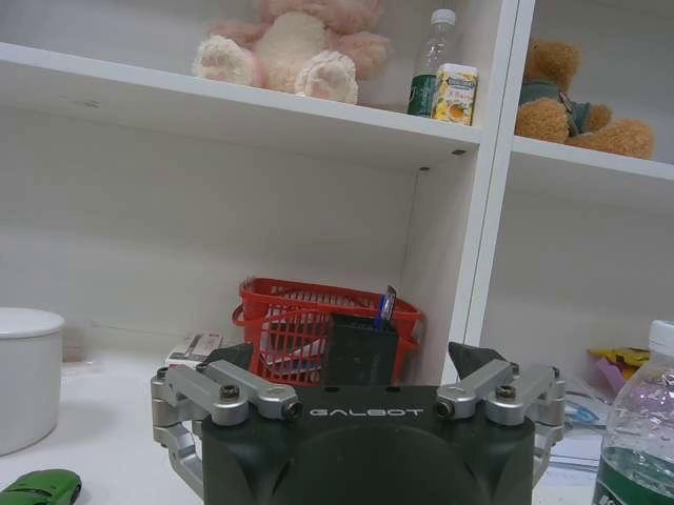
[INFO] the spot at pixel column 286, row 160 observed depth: 68 cm
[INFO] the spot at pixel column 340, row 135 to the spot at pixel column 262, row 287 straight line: 28 cm
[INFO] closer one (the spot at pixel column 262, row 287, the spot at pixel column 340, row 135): the spot at pixel column 340, row 135
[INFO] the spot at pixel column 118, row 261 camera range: 66 cm
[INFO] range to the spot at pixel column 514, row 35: 46 cm
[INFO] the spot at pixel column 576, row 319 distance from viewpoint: 75 cm
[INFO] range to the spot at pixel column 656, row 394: 26 cm
